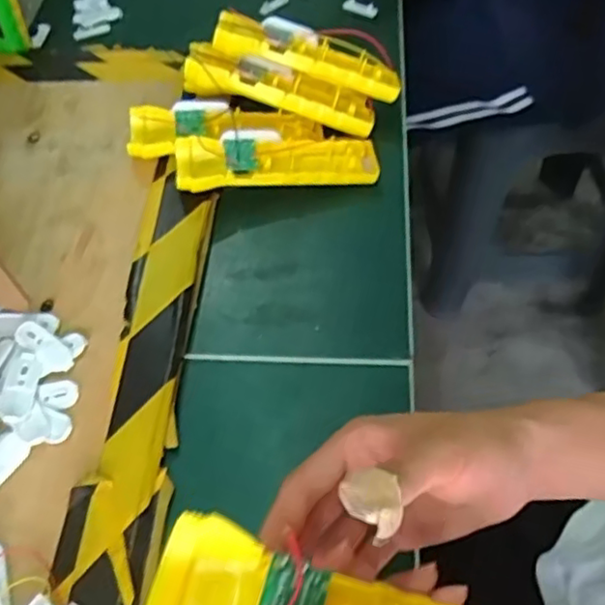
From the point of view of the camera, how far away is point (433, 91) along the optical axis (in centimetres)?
89.0

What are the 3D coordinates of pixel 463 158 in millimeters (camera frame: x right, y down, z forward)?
(319, -285, 1288)

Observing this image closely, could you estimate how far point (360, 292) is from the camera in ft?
1.59

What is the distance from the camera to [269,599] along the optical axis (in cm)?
24.7

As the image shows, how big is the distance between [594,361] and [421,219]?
1.431 ft

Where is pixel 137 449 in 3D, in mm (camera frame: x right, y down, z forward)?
(-102, 92, 402)

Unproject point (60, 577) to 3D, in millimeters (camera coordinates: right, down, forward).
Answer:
(-136, 155, 364)

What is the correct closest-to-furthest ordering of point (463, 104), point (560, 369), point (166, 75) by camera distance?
point (166, 75)
point (463, 104)
point (560, 369)

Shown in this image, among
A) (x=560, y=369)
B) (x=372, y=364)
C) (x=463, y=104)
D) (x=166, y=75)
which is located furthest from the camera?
(x=560, y=369)

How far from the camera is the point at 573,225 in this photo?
1.49 meters

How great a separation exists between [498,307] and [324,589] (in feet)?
3.76

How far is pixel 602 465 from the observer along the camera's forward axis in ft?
1.12

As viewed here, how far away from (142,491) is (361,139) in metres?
0.33

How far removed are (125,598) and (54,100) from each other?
446 millimetres

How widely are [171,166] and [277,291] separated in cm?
15.1

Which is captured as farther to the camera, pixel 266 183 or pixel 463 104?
pixel 463 104

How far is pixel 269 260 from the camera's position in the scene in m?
0.50

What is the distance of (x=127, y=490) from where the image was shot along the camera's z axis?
387 millimetres

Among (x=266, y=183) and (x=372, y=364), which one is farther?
(x=266, y=183)

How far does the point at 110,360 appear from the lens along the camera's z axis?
17.46 inches

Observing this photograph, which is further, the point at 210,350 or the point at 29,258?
the point at 29,258

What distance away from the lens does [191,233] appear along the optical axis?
50.7cm

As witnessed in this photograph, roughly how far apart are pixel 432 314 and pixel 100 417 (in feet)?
3.25
